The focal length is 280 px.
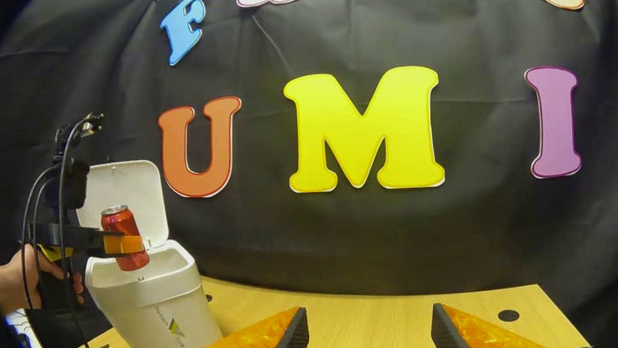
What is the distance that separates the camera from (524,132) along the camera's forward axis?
18.24 inches

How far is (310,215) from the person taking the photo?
64.9 centimetres

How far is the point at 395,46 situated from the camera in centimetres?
56.0

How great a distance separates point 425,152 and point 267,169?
0.374 metres

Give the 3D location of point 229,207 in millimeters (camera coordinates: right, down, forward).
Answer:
(-218, 97, 718)

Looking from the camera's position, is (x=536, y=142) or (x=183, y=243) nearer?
(x=536, y=142)

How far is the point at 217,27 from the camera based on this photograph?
0.704 meters

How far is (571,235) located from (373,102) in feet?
2.114

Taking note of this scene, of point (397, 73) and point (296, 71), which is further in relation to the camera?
point (296, 71)

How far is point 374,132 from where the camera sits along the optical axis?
0.577 metres

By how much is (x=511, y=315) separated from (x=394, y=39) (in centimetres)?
81.8

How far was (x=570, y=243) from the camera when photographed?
448 mm

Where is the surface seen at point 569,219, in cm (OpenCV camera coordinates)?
(63.4, 12.2, 44.3)

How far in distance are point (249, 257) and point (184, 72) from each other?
0.654 m

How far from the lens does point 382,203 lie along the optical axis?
0.587 m

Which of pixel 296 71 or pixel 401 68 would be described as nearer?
pixel 401 68

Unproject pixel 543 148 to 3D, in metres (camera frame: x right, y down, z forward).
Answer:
(0.516, -0.076, 0.449)

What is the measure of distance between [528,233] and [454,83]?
455mm

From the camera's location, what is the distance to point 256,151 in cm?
68.1

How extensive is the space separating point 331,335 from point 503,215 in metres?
0.508

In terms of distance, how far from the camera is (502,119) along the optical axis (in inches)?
18.93
